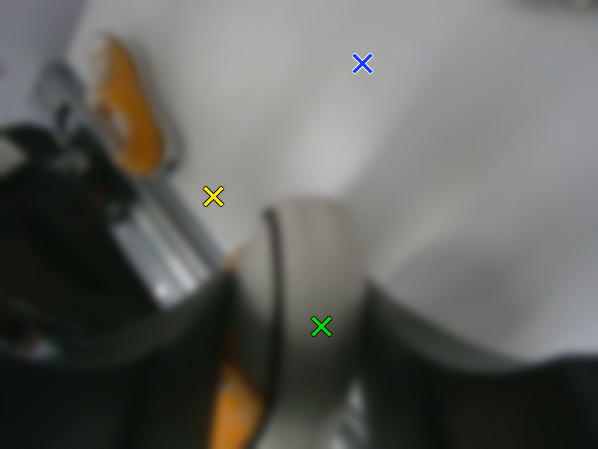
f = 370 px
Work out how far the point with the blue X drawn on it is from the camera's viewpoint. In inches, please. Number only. 13.1
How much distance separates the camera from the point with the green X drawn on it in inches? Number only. 4.4
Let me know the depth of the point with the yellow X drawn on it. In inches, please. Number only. 16.7
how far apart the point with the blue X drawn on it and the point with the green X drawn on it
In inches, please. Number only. 11.4
